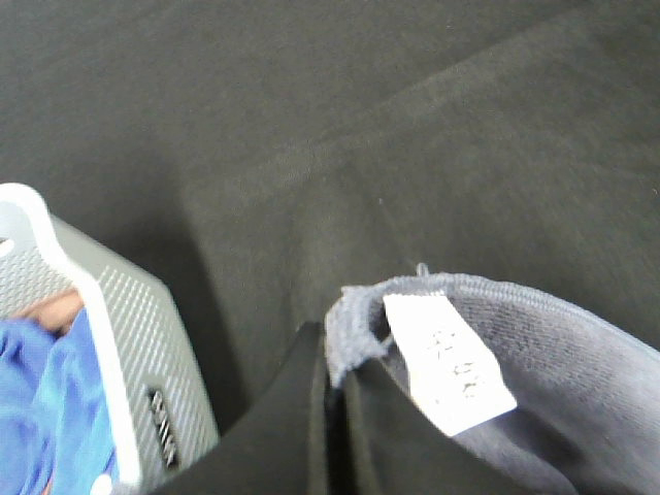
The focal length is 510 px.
Operator: How far away does the point at (637, 314) sit from the point where this was shot? Give it in mm.
Robot: Around 409 millimeters
Operator: What's the z-distance of the point at (571, 281) from the camera? Give it in mm.
Robot: Around 430 millimeters
Operator: Is it the bright blue cloth or the point at (228, 264) that's farther from the camera?
Robot: The point at (228, 264)
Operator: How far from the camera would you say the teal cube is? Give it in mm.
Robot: No teal cube visible
